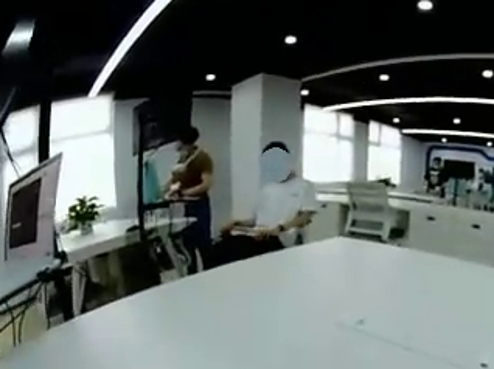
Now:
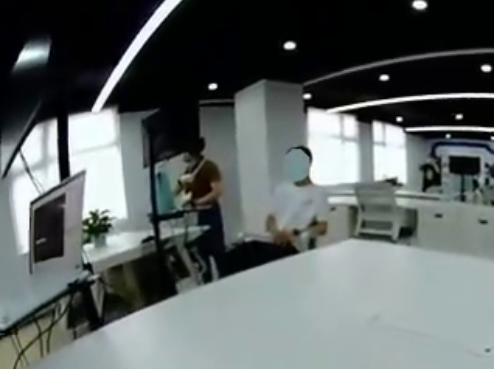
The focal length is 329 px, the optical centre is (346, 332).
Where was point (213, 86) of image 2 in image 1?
[211, 77]
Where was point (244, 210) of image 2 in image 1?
[234, 203]
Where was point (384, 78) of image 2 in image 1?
[384, 78]
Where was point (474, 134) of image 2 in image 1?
[470, 139]
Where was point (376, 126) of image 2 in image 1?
[373, 126]
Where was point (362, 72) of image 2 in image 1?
[362, 70]
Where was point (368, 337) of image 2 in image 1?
[352, 344]
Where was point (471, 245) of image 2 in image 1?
[462, 249]
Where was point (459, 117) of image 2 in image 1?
[456, 121]
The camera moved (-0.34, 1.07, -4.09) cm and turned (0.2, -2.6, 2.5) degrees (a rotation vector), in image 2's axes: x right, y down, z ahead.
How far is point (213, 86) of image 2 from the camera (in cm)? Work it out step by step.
Match in image 1: (211, 77)
Lens distortion: too large to triangulate
Depth ~ 294.8 cm
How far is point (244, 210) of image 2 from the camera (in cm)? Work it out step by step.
Match in image 1: (234, 203)
Lens distortion: too large to triangulate
Depth ~ 371.3 cm
